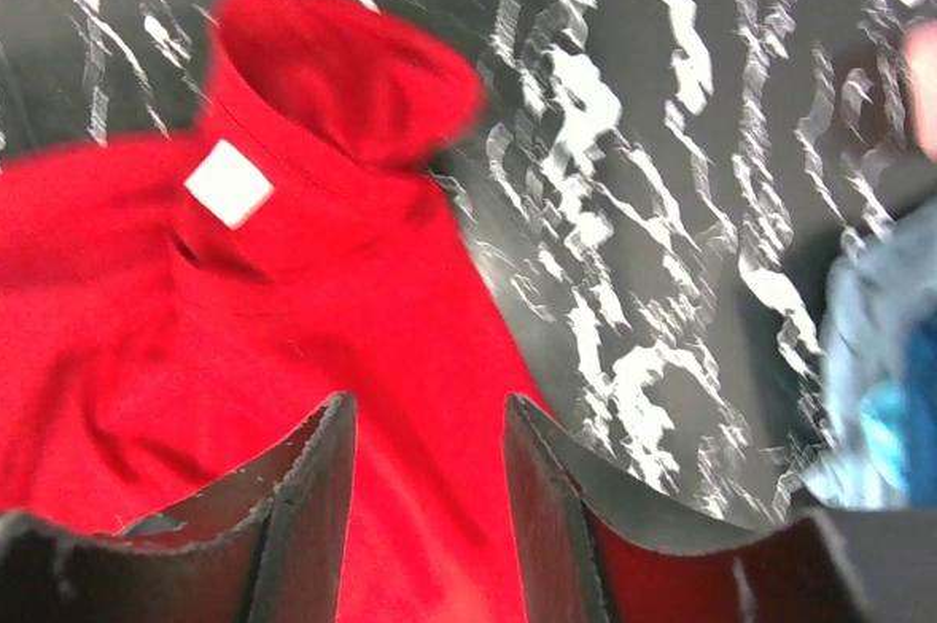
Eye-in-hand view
If the white label near (228, 185) were pushed to the right in the image, would it end up nearer the photo's centre? Yes.
If the hand sits mid-frame, which side of it, left or right, has more room to spare because of the cloth near (126, 336)? Right.
